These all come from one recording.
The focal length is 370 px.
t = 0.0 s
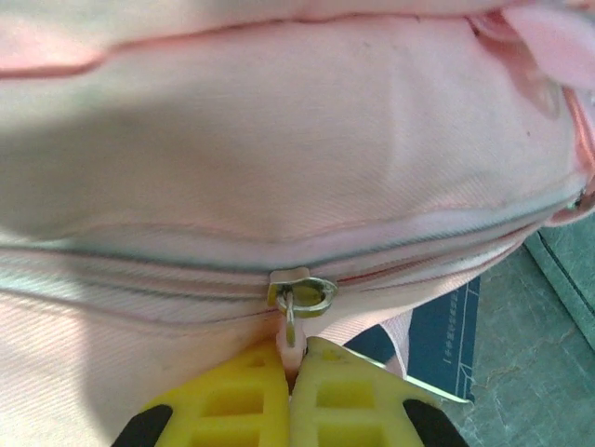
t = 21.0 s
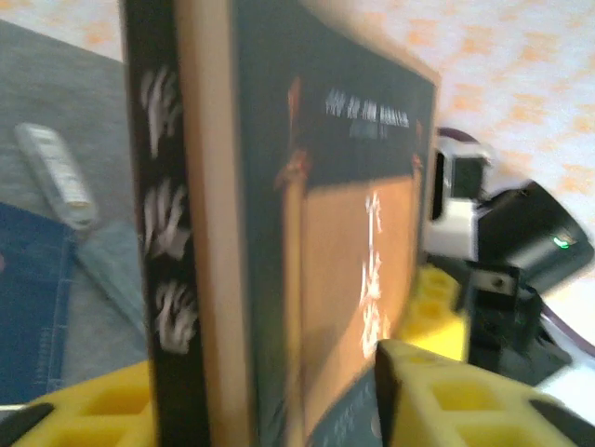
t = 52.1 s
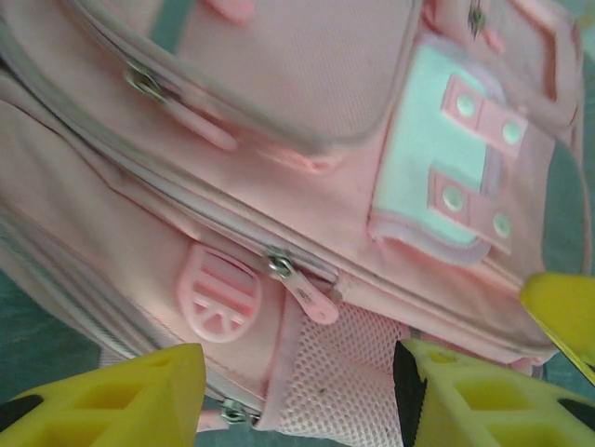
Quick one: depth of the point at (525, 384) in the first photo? approx. 23.1 cm
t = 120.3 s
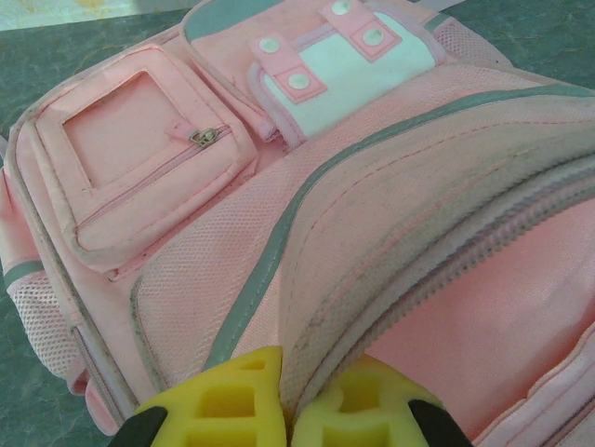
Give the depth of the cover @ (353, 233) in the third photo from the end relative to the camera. approx. 9.6 cm
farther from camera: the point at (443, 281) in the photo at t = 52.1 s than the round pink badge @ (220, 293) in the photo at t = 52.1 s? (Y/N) Y
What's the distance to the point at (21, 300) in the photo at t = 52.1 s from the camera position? approx. 14.2 cm
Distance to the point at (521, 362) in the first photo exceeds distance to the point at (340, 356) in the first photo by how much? approx. 15.8 cm
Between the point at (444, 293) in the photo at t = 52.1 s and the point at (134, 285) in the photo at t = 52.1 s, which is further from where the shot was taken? the point at (444, 293) in the photo at t = 52.1 s
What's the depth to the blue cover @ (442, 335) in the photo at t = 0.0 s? approx. 21.9 cm
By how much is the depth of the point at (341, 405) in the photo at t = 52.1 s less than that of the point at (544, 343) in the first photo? 9.2 cm
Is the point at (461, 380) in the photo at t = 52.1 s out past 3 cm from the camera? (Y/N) Y
